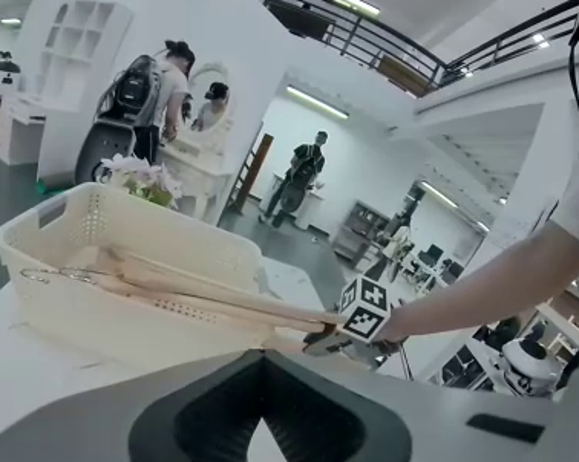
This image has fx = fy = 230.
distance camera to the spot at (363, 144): 4.23 m
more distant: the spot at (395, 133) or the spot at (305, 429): the spot at (395, 133)
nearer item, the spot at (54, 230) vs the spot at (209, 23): the spot at (54, 230)
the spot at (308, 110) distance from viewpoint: 4.03 m
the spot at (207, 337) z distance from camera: 0.24 m
